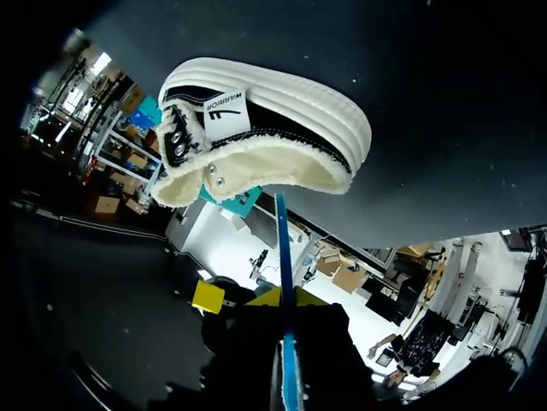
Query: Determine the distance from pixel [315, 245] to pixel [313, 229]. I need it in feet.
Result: 0.7
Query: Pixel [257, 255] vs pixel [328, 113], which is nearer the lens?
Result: pixel [328, 113]
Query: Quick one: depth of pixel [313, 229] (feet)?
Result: 4.6
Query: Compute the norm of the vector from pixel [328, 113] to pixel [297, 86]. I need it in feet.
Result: 0.1
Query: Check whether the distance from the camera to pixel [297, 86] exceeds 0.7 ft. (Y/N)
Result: N.
